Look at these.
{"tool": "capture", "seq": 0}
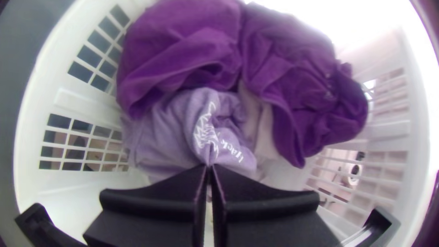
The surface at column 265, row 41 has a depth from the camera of 16.7cm.
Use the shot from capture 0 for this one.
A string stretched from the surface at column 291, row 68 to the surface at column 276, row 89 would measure 3.7cm.
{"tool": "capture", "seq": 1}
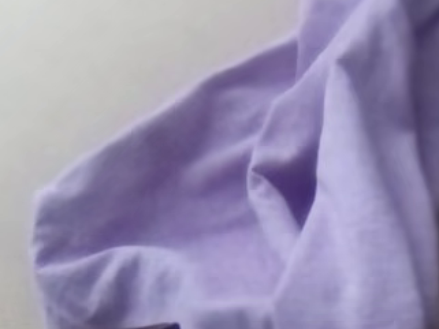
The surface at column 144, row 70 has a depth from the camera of 24.6cm.
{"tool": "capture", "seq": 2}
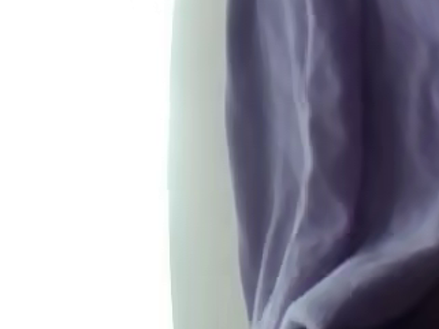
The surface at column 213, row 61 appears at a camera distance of 40.6cm.
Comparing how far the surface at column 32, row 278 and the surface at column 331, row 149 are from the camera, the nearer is the surface at column 331, row 149.
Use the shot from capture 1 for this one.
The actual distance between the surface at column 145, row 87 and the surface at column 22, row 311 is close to 12.9cm.
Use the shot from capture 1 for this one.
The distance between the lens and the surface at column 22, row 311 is 21.6cm.
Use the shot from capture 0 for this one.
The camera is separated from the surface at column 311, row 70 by 16.8cm.
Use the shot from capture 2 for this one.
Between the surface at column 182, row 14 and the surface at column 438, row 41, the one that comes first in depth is the surface at column 438, row 41.
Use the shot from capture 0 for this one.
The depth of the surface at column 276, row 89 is 17.3cm.
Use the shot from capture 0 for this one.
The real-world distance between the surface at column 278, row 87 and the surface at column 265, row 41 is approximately 6.1cm.
